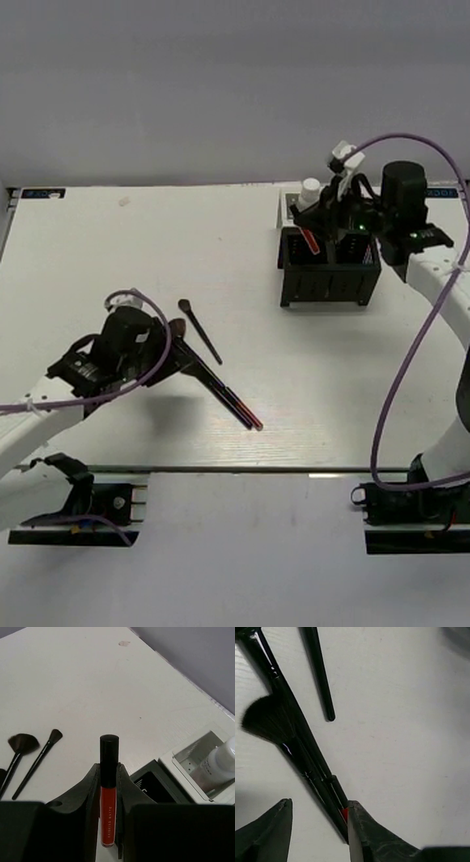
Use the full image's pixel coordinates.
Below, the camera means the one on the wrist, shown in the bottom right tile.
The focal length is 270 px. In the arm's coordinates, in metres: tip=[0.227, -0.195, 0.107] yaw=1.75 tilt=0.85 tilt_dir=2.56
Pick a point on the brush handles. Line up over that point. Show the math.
Brush handles: at (301, 749)
Spot straight below the gripper: (253, 768)
Error right in the image ≈ 0.040 m
Error up in the image ≈ 0.012 m
Image right, in the arm's axes = (cos(yaw), sin(yaw)) = (cos(1.75), sin(1.75)) = (-0.178, 0.984)
Image up, in the arm's axes = (-sin(yaw), cos(yaw)) = (-0.984, -0.178)
Move = error right × image right + error up × image up = 0.040 × (-0.178, 0.984) + 0.012 × (-0.984, -0.178) = (-0.019, 0.037) m
Goal = tip + move = (0.227, -0.195) + (-0.019, 0.037) = (0.208, -0.158) m
Length of the move = √((-0.019)² + 0.037²) = 0.042 m
Lined up to begin with (within 0.02 m)? 0.042 ≥ 0.02, so no
